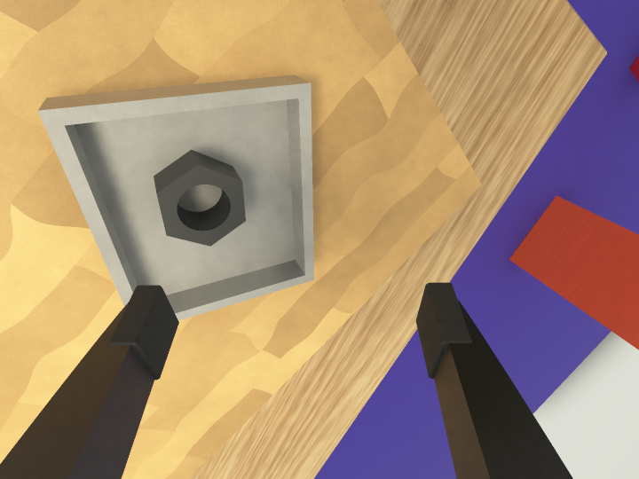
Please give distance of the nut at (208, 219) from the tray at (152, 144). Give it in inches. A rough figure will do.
Approx. 2 in.
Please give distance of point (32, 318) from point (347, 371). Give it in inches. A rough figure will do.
Approx. 10 in.
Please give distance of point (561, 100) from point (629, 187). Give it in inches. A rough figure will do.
Approx. 101 in.
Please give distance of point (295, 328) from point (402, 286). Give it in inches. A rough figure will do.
Approx. 4 in.
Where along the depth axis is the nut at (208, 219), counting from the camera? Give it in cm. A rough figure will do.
Approx. 19 cm.
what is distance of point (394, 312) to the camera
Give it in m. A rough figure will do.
Approx. 0.33 m.
